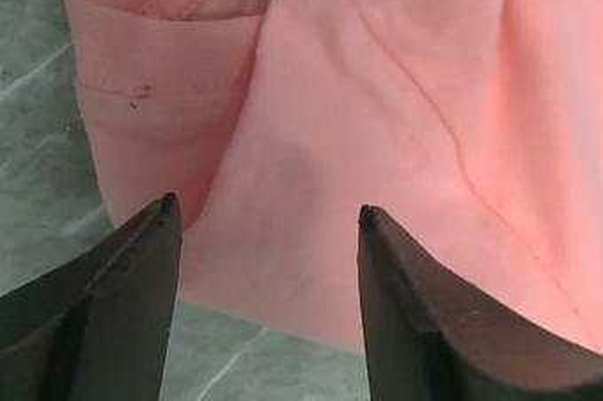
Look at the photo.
L/R of the pink cloth near (433, 29) w.r.t. gripper = Right
the pink cloth near (433, 29) along-axis distance ahead of gripper = 6.9 centimeters
